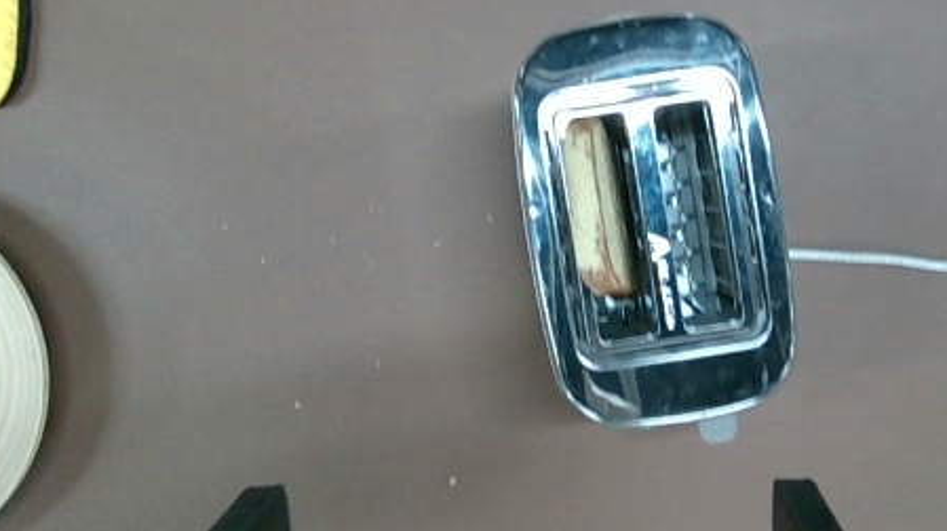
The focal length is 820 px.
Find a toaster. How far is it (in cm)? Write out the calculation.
Position in the image: (650, 218)
Edges: (620, 20), (687, 423)
Apparent span = √((687 - 620)² + (423 - 20)²) = 409 px
True span ≈ 24.7 cm
Depth = focal length × true span / apparent span = 820 × 24.7 / 409 = 49.5 cm
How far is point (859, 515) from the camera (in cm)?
67.3
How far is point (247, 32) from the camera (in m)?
0.668
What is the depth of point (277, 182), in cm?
66.8
